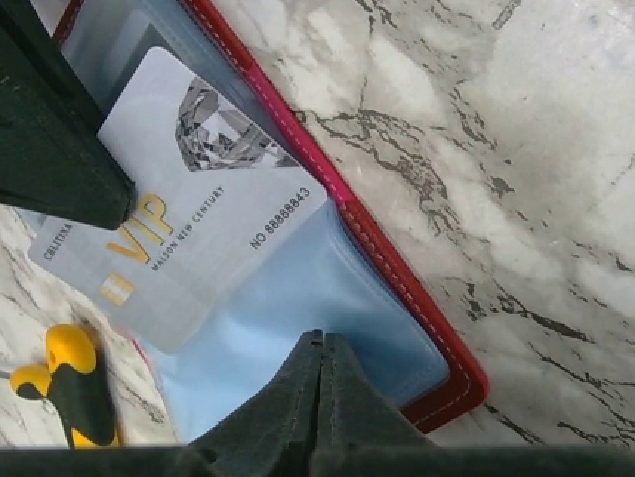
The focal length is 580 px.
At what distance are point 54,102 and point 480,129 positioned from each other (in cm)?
9.7

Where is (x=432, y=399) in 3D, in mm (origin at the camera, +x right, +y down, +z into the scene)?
(29, 40, 140)

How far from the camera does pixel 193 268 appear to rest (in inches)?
6.53

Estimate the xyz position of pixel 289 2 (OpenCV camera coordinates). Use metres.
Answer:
(-0.007, -0.057, 0.143)

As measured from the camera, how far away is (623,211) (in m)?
0.110

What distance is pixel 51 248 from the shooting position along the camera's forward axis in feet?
0.564

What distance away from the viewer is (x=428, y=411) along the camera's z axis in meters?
0.141

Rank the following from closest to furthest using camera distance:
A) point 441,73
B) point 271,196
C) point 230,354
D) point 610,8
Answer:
point 610,8 < point 441,73 < point 271,196 < point 230,354

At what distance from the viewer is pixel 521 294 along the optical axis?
124 mm

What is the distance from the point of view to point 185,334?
6.96 inches

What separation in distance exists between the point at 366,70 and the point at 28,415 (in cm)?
22.8

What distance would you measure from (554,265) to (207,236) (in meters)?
0.089

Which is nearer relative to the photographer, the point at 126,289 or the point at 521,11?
the point at 521,11

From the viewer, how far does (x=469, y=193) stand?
0.416 feet

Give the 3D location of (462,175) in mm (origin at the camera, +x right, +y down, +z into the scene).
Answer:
(32, -14, 127)

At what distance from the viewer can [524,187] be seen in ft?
0.393

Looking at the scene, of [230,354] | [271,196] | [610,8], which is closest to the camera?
[610,8]

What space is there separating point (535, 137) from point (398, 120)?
31 mm

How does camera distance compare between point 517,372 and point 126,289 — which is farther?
point 126,289

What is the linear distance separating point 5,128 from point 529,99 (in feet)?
0.380

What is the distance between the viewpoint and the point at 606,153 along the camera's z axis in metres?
0.109

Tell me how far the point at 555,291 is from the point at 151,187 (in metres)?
0.104
